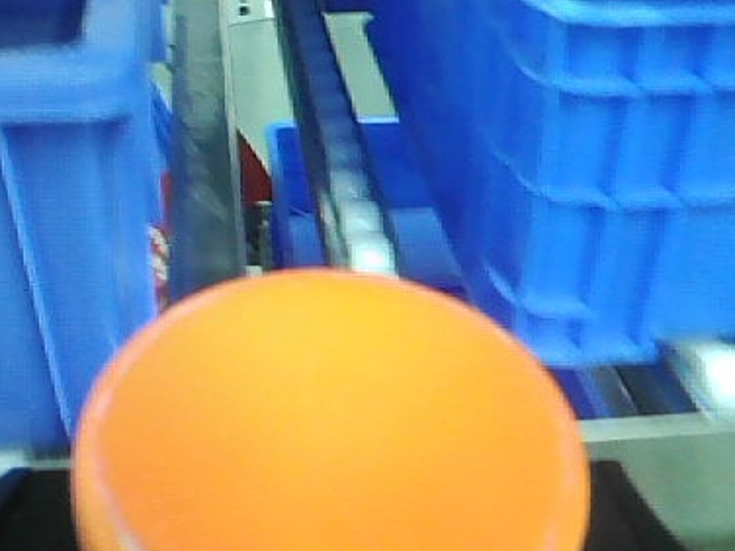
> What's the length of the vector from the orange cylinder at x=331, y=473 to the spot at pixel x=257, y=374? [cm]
1.2 centimeters
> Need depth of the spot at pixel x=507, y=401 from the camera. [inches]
3.5 inches
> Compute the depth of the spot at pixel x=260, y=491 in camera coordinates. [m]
0.079 meters
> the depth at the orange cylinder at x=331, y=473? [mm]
81 millimeters
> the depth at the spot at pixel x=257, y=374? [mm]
88 millimeters
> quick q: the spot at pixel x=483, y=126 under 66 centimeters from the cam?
yep
